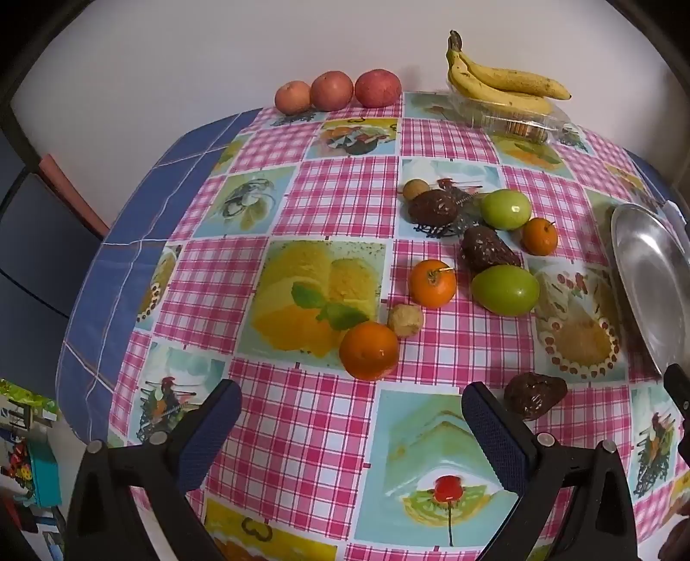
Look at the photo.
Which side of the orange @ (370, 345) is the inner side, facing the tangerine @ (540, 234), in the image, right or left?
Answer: right
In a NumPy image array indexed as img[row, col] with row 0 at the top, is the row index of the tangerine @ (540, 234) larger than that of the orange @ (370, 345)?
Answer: no
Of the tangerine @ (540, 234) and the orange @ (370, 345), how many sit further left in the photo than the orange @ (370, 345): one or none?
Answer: none
